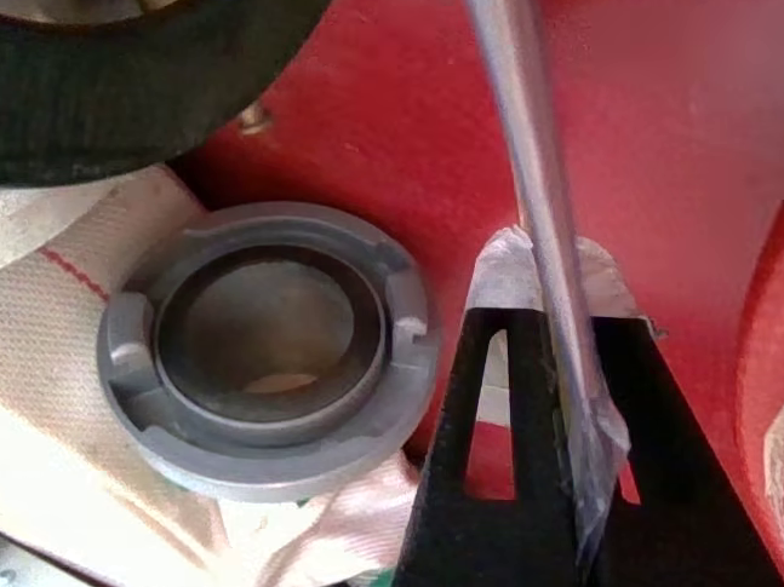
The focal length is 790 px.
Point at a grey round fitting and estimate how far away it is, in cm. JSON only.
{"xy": [267, 331], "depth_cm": 26.7}
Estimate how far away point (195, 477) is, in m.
0.226
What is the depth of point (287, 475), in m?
0.231
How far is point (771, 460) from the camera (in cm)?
17.9
